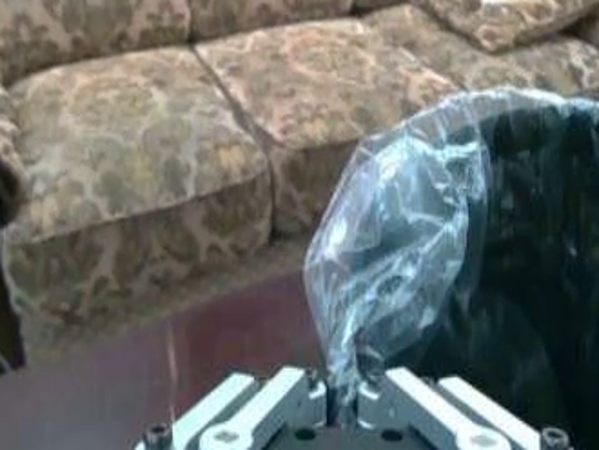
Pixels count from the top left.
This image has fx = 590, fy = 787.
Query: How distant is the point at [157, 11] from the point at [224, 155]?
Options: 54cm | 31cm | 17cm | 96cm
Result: 54cm
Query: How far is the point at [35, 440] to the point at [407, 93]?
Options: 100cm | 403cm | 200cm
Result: 100cm
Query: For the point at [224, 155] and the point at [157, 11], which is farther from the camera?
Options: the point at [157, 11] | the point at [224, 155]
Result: the point at [157, 11]
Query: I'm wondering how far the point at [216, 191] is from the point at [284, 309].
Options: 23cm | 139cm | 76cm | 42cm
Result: 42cm
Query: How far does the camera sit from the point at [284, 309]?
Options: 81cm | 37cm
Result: 81cm
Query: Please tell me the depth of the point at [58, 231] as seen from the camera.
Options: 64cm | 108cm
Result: 108cm
